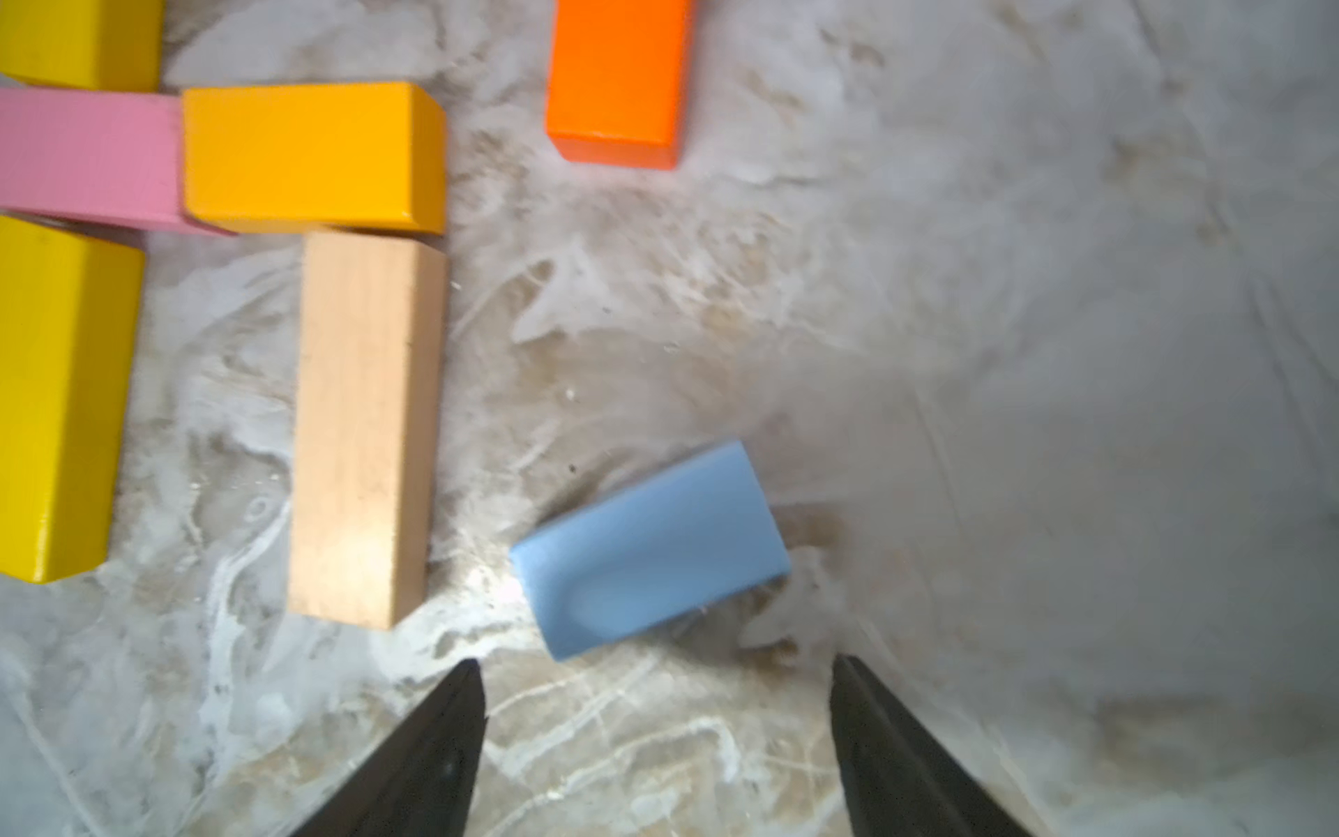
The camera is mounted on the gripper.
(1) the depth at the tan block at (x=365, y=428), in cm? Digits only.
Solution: 11.4
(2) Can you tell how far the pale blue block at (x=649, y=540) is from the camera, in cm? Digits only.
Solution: 10.7
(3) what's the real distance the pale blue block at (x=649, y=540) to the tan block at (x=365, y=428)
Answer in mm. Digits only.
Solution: 74
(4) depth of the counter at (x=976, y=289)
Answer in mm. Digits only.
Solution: 108
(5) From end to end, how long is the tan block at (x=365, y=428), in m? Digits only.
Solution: 0.089
